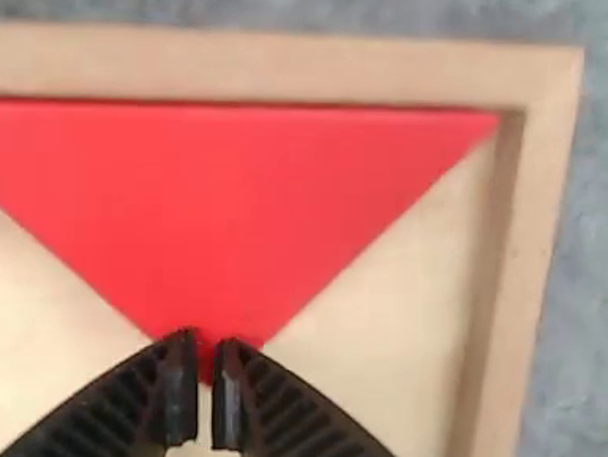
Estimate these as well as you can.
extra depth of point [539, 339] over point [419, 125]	0.028 metres.
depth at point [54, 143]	0.111 metres.
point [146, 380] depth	0.109 metres.
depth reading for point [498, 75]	0.129 metres.
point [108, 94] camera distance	0.112 metres.
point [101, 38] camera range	0.110 metres.
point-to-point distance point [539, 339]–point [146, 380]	0.089 metres.
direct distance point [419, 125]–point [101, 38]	0.056 metres.
